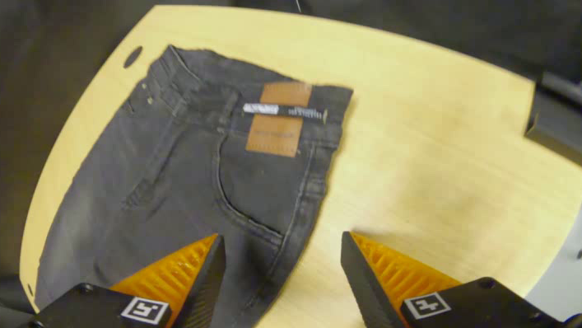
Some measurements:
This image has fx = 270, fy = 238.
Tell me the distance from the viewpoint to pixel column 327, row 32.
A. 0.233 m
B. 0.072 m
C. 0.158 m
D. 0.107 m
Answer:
A. 0.233 m
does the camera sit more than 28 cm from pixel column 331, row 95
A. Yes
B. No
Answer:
B. No
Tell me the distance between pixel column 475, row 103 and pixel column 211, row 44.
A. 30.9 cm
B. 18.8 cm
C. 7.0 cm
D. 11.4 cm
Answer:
A. 30.9 cm
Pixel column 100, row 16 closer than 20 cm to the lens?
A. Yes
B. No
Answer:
B. No
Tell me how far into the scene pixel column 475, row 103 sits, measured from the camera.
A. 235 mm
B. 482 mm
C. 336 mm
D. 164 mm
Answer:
D. 164 mm
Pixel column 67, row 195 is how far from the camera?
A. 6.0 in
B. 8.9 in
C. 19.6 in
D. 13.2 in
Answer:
D. 13.2 in
